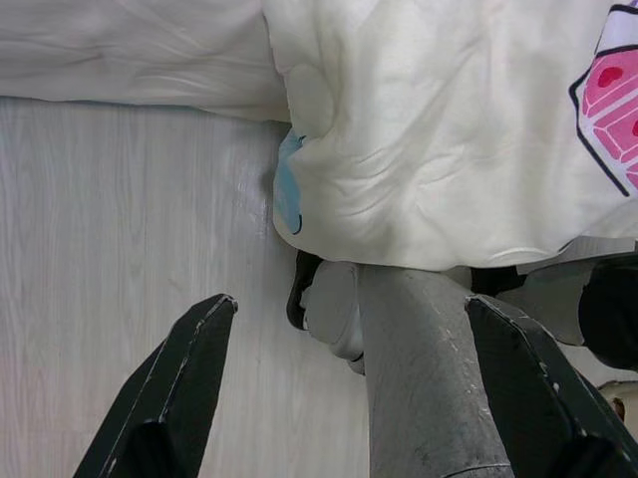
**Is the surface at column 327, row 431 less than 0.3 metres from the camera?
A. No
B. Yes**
A.

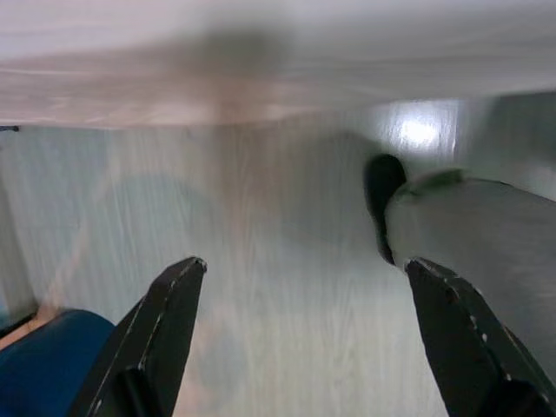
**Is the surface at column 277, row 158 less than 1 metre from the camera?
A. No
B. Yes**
B.

